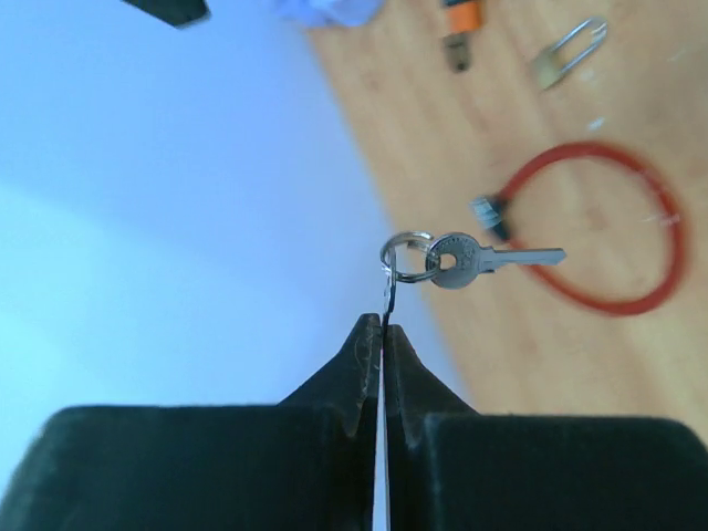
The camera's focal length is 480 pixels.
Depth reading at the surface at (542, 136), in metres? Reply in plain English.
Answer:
The estimated depth of the surface at (542, 136) from the camera is 0.456 m.
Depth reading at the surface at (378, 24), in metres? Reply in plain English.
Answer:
The estimated depth of the surface at (378, 24) from the camera is 0.652 m.
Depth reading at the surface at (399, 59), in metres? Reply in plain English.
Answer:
The estimated depth of the surface at (399, 59) from the camera is 0.637 m.
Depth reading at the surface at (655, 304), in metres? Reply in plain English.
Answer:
The estimated depth of the surface at (655, 304) from the camera is 0.399 m.
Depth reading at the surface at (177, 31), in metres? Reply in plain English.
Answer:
The estimated depth of the surface at (177, 31) from the camera is 0.839 m.
